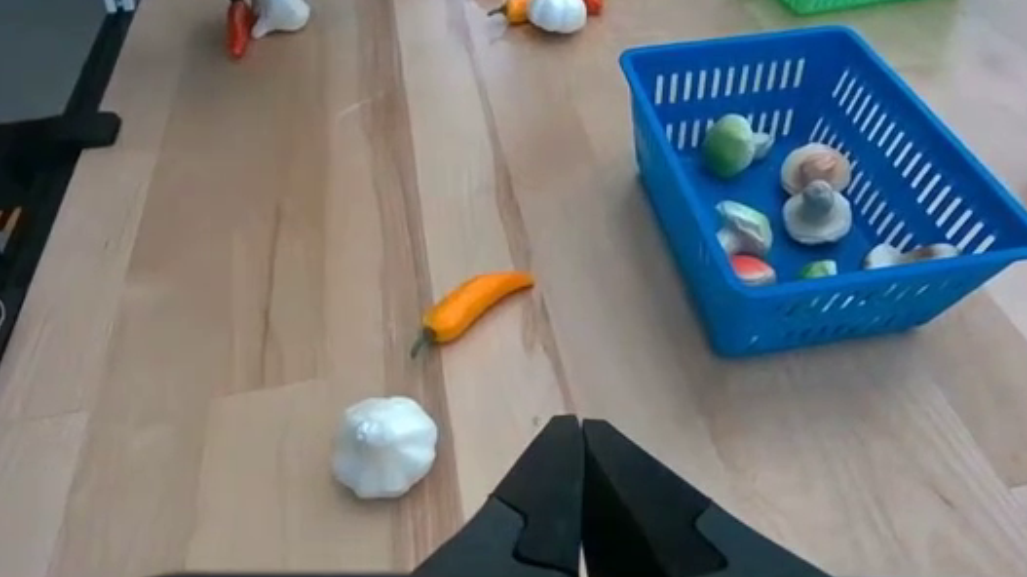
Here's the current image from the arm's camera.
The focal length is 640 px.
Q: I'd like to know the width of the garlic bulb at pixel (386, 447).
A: 3.2 centimeters
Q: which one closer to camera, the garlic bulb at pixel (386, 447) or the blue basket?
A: the garlic bulb
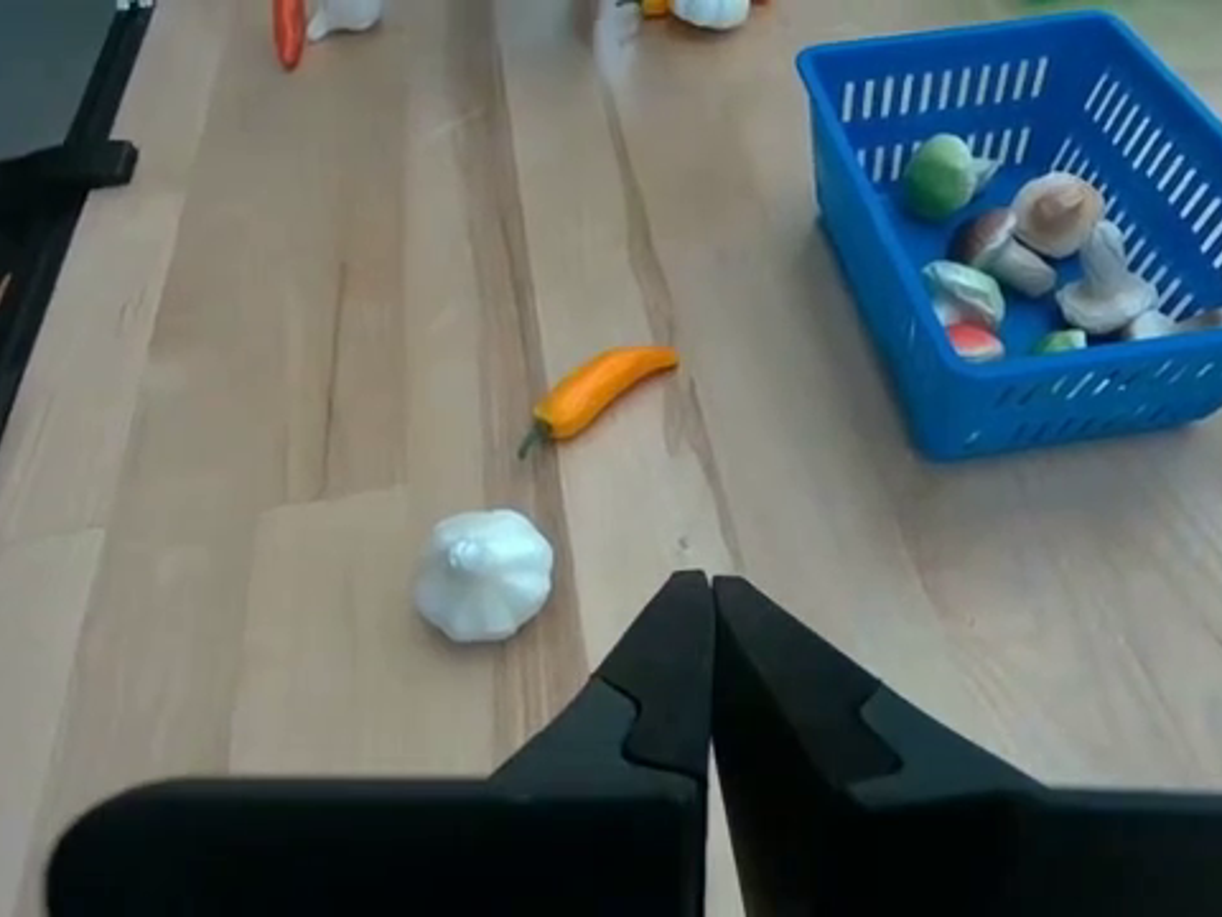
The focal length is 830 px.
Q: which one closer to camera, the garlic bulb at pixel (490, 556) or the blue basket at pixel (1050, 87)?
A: the garlic bulb
